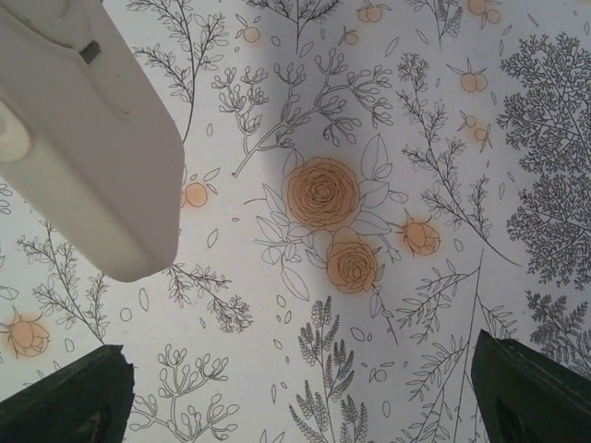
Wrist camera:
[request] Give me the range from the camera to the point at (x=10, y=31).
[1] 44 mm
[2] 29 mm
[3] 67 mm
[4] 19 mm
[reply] 3
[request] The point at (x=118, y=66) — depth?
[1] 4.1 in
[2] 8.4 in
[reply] 1
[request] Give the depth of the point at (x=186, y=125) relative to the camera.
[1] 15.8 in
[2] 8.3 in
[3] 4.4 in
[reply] 2
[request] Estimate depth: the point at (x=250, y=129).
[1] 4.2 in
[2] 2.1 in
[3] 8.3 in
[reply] 3
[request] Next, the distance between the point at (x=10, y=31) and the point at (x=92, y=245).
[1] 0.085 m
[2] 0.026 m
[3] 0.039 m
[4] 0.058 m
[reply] 3
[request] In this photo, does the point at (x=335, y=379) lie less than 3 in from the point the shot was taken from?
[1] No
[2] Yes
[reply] 1
